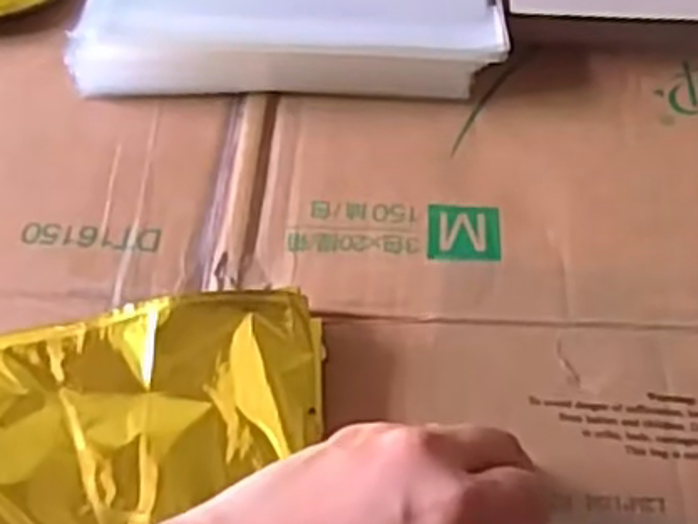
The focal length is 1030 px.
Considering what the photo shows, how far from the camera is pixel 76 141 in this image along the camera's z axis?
0.532m

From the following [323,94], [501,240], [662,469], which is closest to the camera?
[662,469]

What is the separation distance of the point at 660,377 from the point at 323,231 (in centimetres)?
16.4

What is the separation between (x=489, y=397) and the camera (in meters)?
0.427

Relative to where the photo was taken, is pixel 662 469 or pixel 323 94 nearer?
pixel 662 469

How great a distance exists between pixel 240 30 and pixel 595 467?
0.282 metres

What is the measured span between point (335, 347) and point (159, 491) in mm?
93

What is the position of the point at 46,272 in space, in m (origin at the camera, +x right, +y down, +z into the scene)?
(-0.138, 0.004, 0.477)

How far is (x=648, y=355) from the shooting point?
43.9 centimetres

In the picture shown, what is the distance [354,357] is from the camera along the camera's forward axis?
0.439 metres

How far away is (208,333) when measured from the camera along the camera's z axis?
1.387ft

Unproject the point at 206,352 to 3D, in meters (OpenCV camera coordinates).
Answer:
(-0.057, 0.036, 0.419)

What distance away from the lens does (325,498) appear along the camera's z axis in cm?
31.5

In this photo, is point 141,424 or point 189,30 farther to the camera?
point 189,30

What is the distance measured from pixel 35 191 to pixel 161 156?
6.3 centimetres

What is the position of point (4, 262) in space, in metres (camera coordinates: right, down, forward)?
(-0.158, -0.001, 0.481)

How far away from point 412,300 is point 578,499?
111mm

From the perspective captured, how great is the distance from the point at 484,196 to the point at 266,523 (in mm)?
234

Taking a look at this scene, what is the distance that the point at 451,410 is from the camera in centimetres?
42.4

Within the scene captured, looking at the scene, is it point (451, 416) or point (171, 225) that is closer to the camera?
point (451, 416)

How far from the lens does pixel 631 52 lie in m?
0.553

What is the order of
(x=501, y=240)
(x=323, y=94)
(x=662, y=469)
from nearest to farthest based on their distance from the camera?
1. (x=662, y=469)
2. (x=501, y=240)
3. (x=323, y=94)

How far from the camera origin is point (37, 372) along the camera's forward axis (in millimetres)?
429
